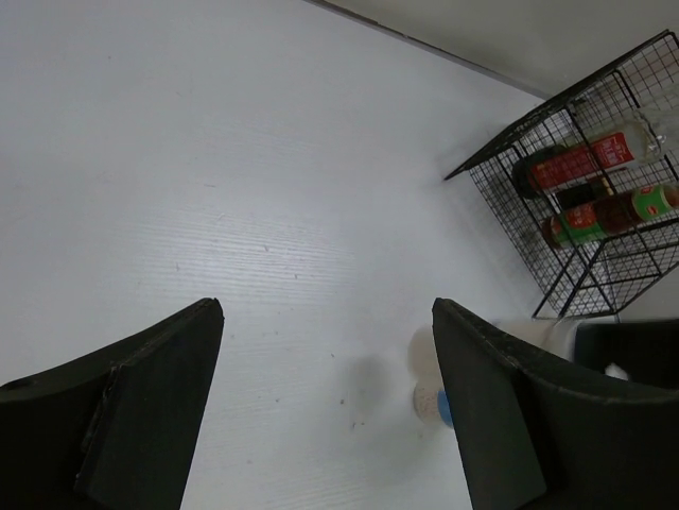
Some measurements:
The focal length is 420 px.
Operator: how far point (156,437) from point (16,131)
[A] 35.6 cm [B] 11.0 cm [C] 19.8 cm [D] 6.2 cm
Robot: A
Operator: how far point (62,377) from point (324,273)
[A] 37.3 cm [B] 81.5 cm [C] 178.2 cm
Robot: A
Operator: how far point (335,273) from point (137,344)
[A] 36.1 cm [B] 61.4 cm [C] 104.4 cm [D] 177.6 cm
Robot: A
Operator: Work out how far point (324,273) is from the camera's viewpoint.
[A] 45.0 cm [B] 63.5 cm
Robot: A
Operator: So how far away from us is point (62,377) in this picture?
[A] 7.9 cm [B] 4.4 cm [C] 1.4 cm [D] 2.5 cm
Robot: A
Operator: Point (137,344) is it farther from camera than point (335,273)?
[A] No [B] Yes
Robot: A
